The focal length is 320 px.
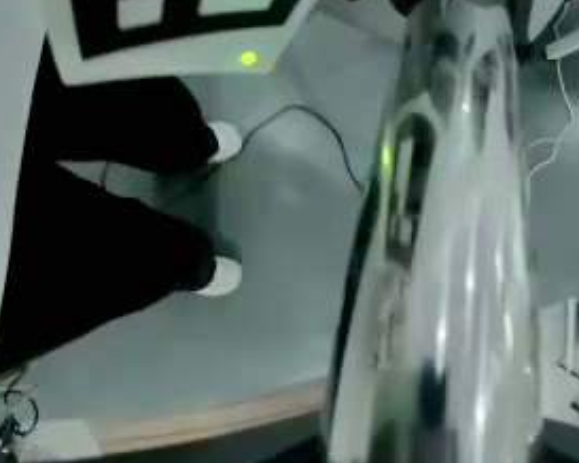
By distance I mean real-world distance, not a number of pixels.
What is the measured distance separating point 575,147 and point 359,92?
0.919m

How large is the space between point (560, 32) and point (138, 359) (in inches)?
81.53

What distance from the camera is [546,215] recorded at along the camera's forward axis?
957 millimetres

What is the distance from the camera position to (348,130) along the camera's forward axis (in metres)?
0.994

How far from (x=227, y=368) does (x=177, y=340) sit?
19.3cm

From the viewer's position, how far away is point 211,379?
111.9cm

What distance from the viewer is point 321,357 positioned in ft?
3.565

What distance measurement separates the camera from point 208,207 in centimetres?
106.3

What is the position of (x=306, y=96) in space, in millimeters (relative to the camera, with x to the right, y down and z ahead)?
(35, -420, 995)

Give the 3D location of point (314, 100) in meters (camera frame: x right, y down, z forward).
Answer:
(0.062, -0.408, 0.995)

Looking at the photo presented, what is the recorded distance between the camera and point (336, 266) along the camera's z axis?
1.040 meters

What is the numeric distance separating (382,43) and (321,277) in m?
0.801

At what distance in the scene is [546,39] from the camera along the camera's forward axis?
2.923ft

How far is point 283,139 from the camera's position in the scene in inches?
39.97

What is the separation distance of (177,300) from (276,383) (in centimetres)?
43.4

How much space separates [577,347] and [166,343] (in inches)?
76.15

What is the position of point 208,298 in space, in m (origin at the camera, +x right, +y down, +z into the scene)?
(-0.267, 0.212, 1.093)

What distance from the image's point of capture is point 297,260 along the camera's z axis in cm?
104.8
